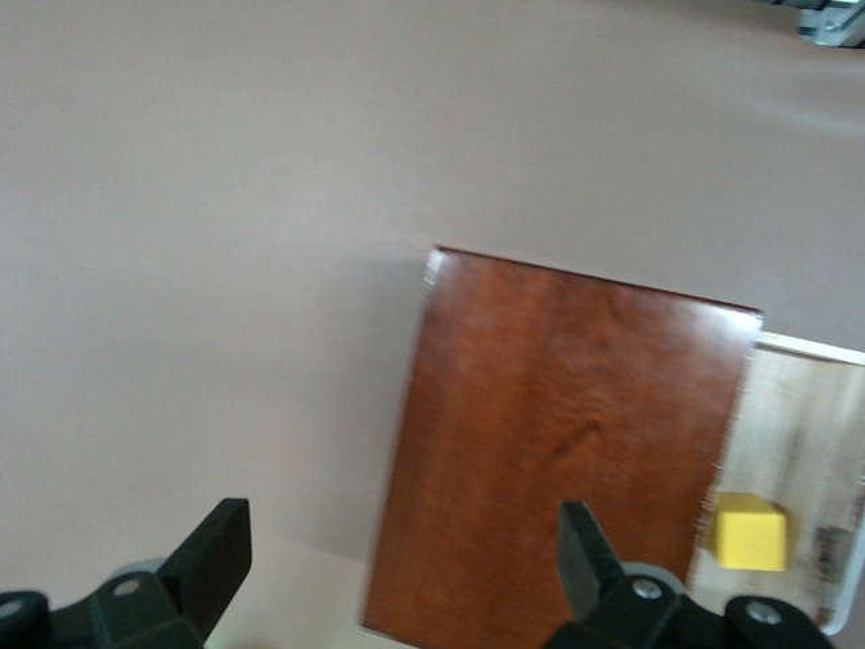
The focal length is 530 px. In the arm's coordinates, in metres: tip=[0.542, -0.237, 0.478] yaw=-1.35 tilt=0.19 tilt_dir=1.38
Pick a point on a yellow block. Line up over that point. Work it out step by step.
Yellow block: at (749, 530)
Spot straight below the gripper: (481, 400)
Offset right in the image ≈ 0.223 m
Offset up in the image ≈ -0.117 m
Image right, in the arm's axes = (cos(yaw), sin(yaw)) = (cos(-1.35), sin(-1.35)) = (0.219, -0.976)
Image up, in the arm's axes = (-sin(yaw), cos(yaw)) = (0.976, 0.219)
Move = offset right * image right + offset up * image up = 0.223 * (0.219, -0.976) + (-0.117) * (0.976, 0.219) = (-0.065, -0.243) m
Goal = tip + move = (0.542, -0.237) + (-0.065, -0.243) = (0.477, -0.480) m
Length of the move = sqrt((-0.065)^2 + (-0.243)^2) = 0.252 m
Lined up before the move (within 0.02 m)? 0.252 >= 0.02, so no
